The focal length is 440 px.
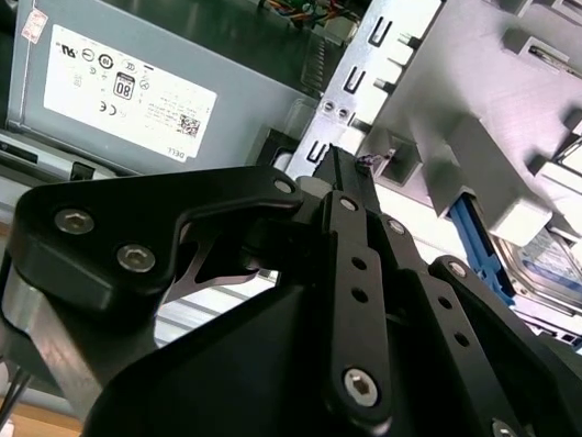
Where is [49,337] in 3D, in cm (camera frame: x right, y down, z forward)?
(-4.0, 2.0, 7.5)

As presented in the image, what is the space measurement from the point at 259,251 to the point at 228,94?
114 mm

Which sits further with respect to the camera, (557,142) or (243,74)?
(557,142)

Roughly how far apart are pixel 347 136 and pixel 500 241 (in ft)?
0.50

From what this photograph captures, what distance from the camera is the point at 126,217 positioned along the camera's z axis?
0.08 m

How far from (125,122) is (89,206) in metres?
0.15

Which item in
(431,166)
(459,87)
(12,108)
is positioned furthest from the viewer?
(431,166)

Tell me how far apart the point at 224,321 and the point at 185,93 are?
0.16 meters

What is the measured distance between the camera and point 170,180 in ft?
0.32

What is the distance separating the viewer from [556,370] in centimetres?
9.0

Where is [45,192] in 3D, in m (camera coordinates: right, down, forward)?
(-0.043, -0.005, 0.078)

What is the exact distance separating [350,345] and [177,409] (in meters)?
0.03

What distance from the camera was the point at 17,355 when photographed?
8.5 cm

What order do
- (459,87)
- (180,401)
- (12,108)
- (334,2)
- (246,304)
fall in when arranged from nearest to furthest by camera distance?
(180,401)
(246,304)
(334,2)
(12,108)
(459,87)

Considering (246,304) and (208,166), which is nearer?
(246,304)

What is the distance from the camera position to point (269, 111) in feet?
0.68

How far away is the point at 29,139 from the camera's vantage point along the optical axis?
22.0cm

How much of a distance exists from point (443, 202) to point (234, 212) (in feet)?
0.99

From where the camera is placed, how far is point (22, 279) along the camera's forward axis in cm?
7.5

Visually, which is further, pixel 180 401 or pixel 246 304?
pixel 246 304

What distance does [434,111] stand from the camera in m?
0.35

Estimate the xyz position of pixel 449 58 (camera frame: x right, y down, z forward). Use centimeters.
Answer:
(12.4, -12.5, 32.9)

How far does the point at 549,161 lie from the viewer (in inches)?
14.14
